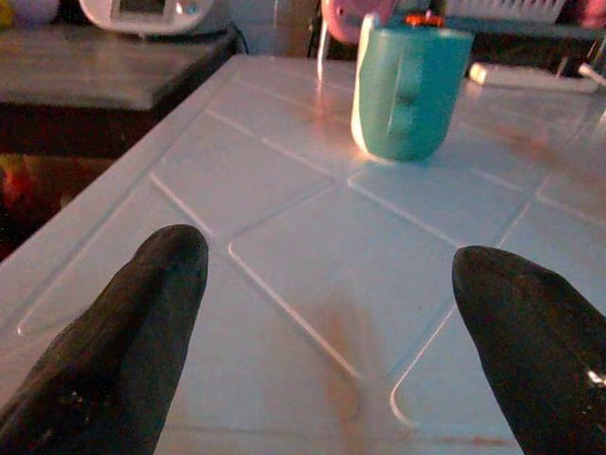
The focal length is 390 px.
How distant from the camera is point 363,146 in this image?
0.305 meters

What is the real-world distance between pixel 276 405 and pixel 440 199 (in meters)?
0.181

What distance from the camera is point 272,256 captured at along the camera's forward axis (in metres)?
0.194

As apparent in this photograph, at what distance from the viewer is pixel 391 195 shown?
25.6 cm

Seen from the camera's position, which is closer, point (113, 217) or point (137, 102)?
point (113, 217)

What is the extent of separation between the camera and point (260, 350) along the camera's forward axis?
14.6cm

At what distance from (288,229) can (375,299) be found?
0.067 m

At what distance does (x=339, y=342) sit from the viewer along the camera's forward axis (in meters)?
0.150

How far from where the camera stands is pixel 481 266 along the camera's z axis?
8.9 cm

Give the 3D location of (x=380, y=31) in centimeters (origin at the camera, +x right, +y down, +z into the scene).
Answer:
(5.0, -12.7, 25.1)

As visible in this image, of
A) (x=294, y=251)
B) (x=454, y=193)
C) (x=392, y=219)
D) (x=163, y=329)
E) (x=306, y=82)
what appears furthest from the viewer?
(x=306, y=82)

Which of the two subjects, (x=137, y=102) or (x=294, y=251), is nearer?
(x=294, y=251)

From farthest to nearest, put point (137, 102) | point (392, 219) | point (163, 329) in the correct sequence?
1. point (137, 102)
2. point (392, 219)
3. point (163, 329)

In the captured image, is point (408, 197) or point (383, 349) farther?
point (408, 197)

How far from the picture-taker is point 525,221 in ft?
0.781

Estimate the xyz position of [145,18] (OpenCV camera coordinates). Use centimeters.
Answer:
(-29.6, -38.4, 71.4)

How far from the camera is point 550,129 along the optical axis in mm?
412

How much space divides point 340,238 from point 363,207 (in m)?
0.040

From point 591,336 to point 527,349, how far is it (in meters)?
0.012

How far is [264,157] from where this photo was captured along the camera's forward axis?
297 mm

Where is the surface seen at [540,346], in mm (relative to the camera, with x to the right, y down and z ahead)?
(42, 22, 68)

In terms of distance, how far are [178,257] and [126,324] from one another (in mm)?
22

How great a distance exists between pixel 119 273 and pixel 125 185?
7.68 inches
